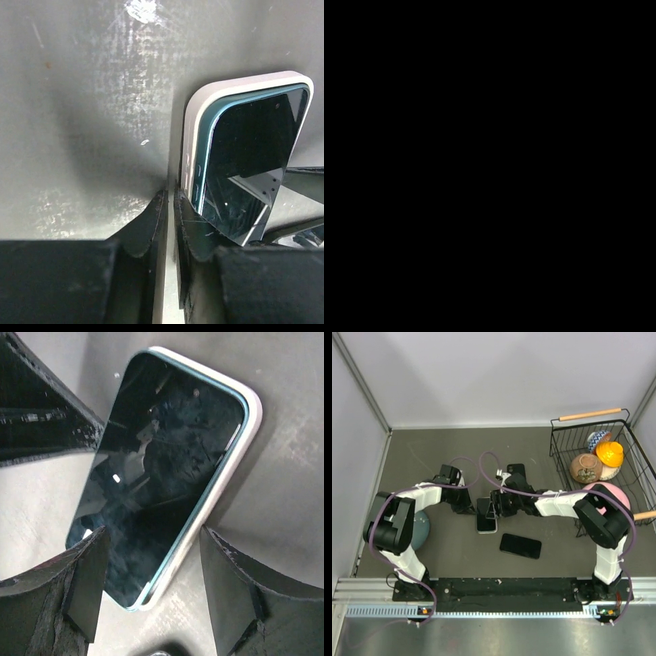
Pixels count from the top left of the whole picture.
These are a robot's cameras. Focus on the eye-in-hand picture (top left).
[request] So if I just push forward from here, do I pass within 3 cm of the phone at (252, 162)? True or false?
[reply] False.
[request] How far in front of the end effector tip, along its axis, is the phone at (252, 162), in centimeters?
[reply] About 1.1 cm.
